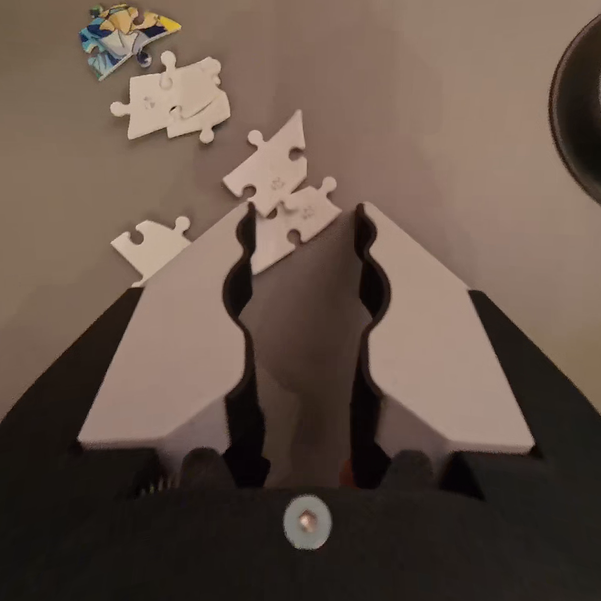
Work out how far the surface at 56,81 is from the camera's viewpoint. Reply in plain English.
The distance from the camera to the surface at 56,81 is 15.9 centimetres.
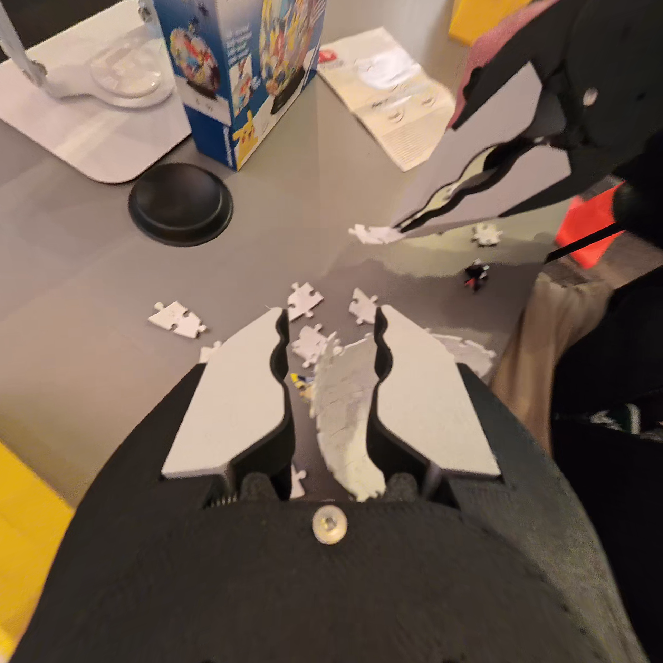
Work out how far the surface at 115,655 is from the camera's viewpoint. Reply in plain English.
The distance from the camera to the surface at 115,655 is 3.6 centimetres.
